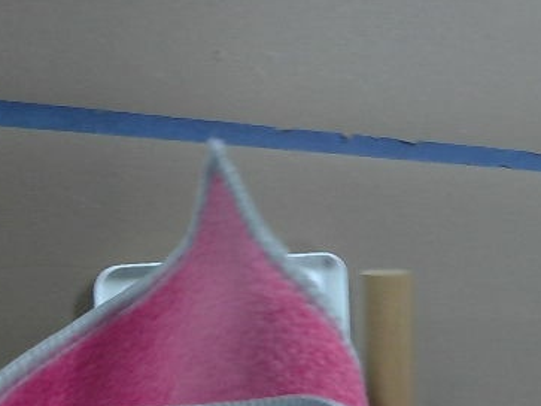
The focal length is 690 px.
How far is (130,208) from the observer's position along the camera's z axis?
28.7cm

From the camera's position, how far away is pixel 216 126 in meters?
0.300

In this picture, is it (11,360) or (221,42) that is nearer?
(11,360)

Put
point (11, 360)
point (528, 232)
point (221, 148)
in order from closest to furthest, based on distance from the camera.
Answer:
point (11, 360) → point (221, 148) → point (528, 232)

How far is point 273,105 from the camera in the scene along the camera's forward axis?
308mm

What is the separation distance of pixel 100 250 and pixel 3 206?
39 mm

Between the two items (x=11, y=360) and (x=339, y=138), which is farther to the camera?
(x=339, y=138)

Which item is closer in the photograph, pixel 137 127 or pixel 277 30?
pixel 137 127

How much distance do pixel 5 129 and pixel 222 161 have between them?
0.085 m

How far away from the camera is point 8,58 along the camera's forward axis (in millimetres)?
276

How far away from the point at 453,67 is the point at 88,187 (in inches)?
7.08

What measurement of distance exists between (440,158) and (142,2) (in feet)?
0.499

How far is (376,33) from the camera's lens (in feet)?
1.064

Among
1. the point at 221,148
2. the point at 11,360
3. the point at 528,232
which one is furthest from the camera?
the point at 528,232

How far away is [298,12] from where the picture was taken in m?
0.313

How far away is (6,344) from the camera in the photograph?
27.0cm

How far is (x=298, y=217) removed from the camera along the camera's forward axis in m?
0.309

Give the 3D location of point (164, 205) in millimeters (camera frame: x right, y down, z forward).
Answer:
(-44, 1, 291)

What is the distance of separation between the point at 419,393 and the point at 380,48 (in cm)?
16.4

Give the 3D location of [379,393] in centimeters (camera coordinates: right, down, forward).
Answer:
(3.3, 5.8, 20.7)

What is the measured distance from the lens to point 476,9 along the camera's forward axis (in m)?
0.341

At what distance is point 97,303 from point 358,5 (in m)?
0.176

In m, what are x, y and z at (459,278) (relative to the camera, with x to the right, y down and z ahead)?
(0.093, 0.037, 0.333)
